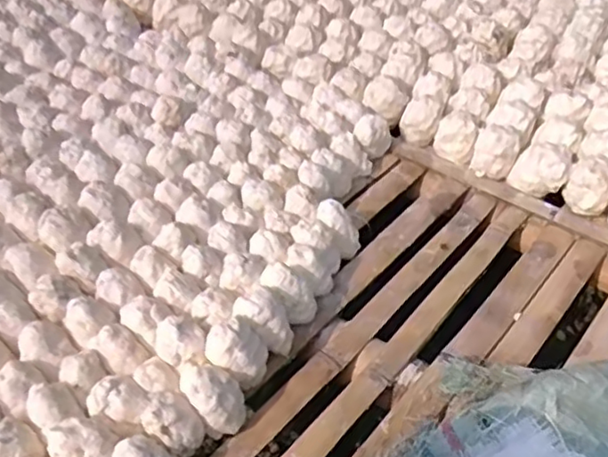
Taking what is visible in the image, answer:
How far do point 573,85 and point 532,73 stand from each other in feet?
0.26

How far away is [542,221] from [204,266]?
58.6cm

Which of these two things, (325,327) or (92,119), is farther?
(92,119)

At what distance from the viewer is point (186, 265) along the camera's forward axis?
2.841 ft

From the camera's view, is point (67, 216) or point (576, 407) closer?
point (576, 407)

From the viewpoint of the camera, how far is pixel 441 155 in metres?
1.18

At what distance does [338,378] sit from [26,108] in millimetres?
718

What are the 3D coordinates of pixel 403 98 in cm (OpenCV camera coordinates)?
(18.6, -24.0, 122.0)

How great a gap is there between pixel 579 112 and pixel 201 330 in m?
0.82

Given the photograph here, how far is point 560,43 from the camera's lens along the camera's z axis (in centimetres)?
138.4

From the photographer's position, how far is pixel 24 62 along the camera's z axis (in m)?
1.20

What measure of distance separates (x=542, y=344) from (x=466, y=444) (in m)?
0.25

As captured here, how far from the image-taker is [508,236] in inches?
41.89

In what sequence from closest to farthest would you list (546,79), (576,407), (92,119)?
(576,407) → (92,119) → (546,79)

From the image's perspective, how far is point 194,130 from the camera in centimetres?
108.0

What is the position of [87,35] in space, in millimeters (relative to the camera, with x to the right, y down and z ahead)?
(-439, -389, 1326)

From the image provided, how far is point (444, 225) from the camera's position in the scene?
1.08m

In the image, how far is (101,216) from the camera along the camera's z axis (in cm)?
89.9

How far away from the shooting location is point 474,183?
1.14 m

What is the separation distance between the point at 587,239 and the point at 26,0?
121.5cm

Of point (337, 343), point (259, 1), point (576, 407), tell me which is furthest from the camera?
point (259, 1)

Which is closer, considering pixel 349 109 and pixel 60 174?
pixel 60 174

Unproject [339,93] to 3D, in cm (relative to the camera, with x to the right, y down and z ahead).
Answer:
(6.6, -25.1, 122.0)
